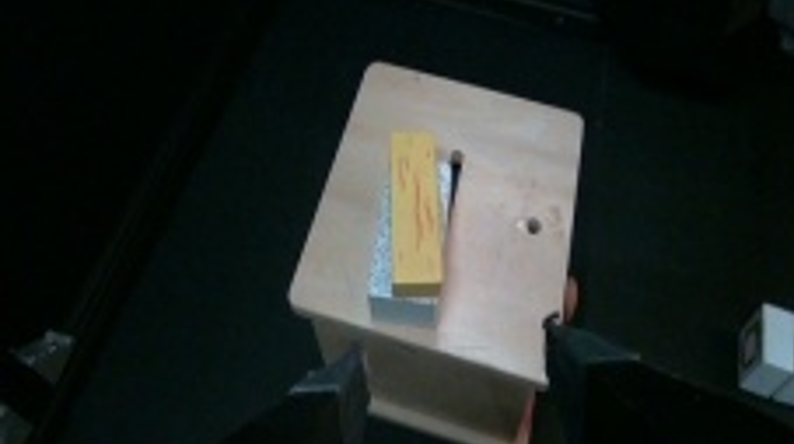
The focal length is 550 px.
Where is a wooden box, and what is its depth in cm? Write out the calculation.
Pixel: (491, 260)
Endpoints: (313, 225), (560, 290)
Span in pixels = √((560 - 313)² + (290 - 225)²) = 255 px
Real span ≈ 14.6 cm
Depth = focal length × real span / span in pixels = 550 × 14.6 / 255 = 31.5 cm
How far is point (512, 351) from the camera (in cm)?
29.3
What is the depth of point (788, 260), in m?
0.45
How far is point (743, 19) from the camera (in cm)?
52.4
